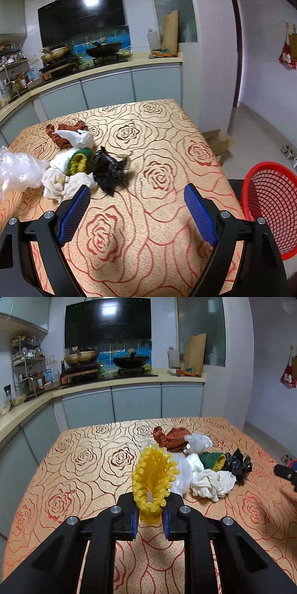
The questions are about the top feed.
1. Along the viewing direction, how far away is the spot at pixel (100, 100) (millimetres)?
It's 936 mm away.
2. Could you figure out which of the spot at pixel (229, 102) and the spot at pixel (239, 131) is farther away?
The spot at pixel (239, 131) is further.
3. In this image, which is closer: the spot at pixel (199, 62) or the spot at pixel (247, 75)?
It's the spot at pixel (199, 62).
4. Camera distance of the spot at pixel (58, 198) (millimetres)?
Estimated at 172 mm.
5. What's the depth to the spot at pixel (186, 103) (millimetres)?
That's 1031 mm.
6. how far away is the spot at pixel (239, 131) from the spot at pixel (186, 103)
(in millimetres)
It's about 904 mm.
